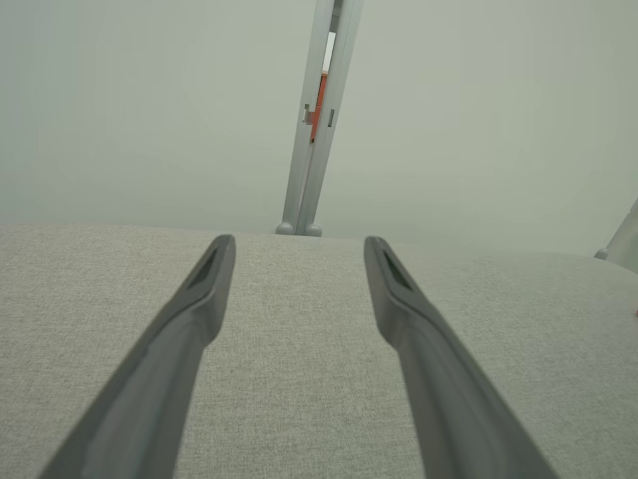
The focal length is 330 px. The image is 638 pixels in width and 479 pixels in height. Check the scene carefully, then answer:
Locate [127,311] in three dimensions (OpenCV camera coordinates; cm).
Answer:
(-15.6, 5.8, 25.2)

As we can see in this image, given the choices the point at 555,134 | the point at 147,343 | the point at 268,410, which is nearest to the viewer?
the point at 147,343

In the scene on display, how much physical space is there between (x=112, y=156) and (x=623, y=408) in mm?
782

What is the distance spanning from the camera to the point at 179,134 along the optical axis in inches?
23.62

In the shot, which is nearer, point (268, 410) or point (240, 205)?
point (268, 410)

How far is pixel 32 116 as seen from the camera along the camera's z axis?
0.523 m

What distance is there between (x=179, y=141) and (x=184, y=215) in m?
0.162

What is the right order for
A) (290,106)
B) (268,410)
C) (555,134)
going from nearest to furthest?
1. (268,410)
2. (290,106)
3. (555,134)

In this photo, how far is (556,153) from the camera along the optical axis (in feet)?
2.715

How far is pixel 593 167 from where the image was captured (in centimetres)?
87.8

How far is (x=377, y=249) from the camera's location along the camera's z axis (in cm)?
10.2

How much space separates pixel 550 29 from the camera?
2.193 feet

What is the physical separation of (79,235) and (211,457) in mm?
290

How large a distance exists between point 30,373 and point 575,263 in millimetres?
708

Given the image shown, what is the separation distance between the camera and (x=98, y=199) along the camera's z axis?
624 mm

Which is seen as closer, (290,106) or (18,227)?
(18,227)

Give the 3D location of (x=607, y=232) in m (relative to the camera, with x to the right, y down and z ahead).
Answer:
(0.867, -0.022, 1.019)

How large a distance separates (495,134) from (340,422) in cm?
76.2

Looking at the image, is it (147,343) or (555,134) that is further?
(555,134)

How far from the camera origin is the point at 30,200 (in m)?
0.592

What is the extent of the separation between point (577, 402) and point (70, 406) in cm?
36.8

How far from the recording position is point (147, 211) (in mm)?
659

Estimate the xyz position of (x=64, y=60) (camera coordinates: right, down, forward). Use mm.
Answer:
(-436, -308, 496)
